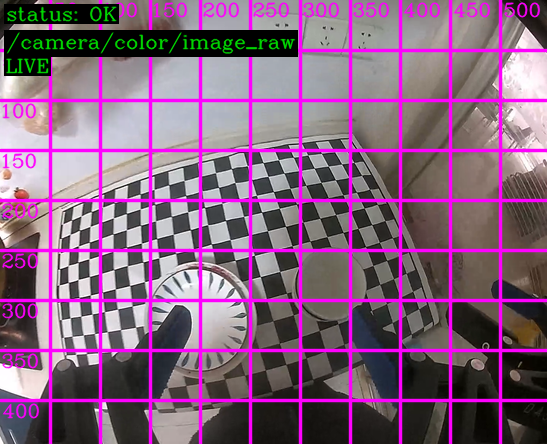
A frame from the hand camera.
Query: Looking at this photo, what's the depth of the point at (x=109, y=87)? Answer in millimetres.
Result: 299
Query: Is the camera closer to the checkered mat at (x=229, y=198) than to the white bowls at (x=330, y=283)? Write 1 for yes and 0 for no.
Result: 0
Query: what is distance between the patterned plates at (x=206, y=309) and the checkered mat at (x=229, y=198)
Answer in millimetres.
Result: 233
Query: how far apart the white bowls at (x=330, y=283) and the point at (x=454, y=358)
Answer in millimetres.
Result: 513
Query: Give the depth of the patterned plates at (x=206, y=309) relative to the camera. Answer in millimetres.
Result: 375
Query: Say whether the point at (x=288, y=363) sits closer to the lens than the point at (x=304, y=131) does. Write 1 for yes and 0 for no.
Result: 1
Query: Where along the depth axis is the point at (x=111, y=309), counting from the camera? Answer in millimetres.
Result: 372
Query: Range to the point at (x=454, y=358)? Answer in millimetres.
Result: 417
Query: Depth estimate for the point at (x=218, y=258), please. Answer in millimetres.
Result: 436
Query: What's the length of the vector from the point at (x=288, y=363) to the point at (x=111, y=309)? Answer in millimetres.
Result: 368
